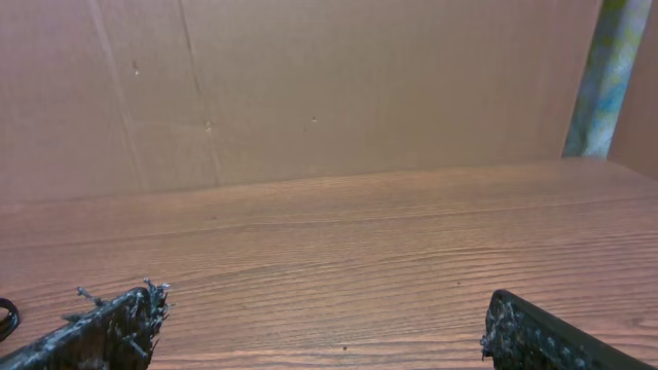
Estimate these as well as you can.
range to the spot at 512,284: 35.2 centimeters
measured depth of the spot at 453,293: 34.8 centimeters
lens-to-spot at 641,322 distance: 29.9 centimeters
